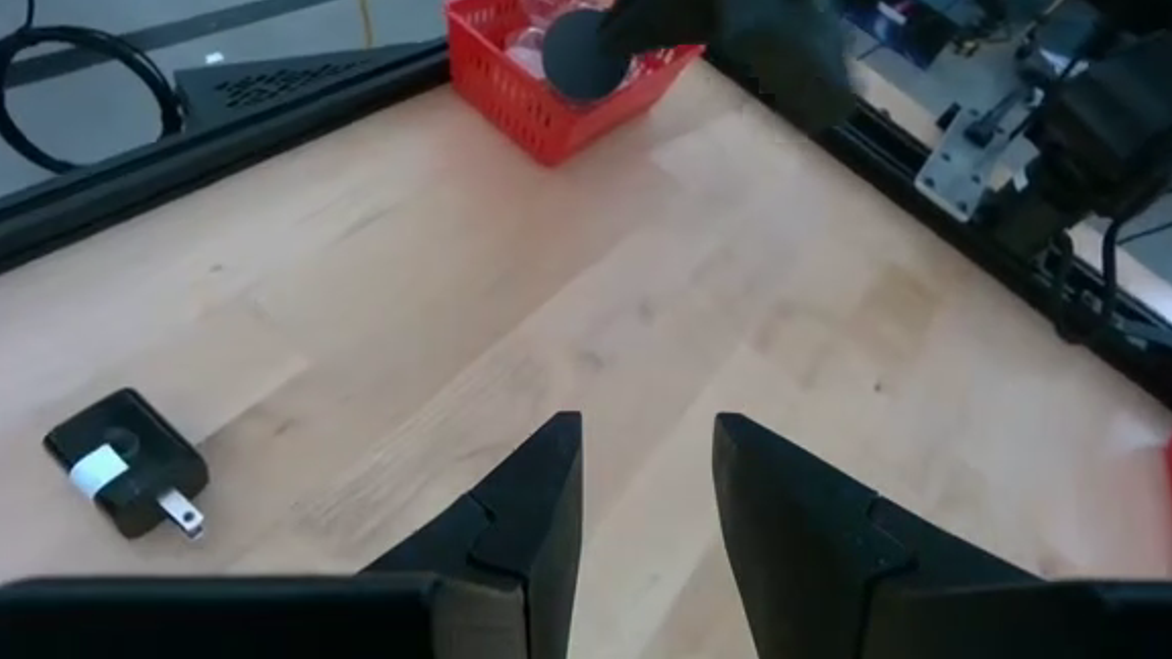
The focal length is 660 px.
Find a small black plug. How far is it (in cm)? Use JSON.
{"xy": [135, 464], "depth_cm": 21.7}
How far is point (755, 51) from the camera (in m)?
0.194
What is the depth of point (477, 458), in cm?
29.1
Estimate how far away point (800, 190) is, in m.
0.490
